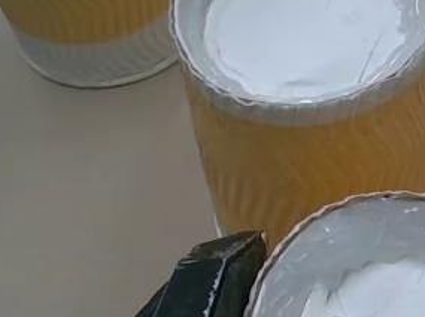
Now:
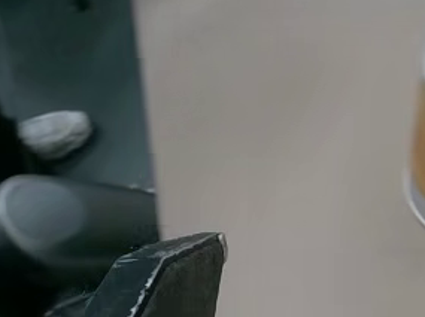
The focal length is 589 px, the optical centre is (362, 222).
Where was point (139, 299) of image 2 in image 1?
on the gripper
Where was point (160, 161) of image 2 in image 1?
out of view
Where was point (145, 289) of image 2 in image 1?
on the gripper
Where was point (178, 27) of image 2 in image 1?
out of view
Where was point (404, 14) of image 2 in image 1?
out of view
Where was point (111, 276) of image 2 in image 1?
on the gripper
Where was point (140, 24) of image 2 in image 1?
out of view
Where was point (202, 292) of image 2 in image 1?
on the gripper
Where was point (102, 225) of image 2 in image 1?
out of view
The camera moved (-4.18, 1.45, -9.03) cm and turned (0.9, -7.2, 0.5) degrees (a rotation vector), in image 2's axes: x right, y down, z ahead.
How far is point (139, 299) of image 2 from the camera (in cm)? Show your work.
In image 1: it moves with the camera, so can't triangulate
Depth ≈ 6.8 cm
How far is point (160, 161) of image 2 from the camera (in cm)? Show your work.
In image 1: out of view, so can't triangulate
Depth ≈ 31.3 cm
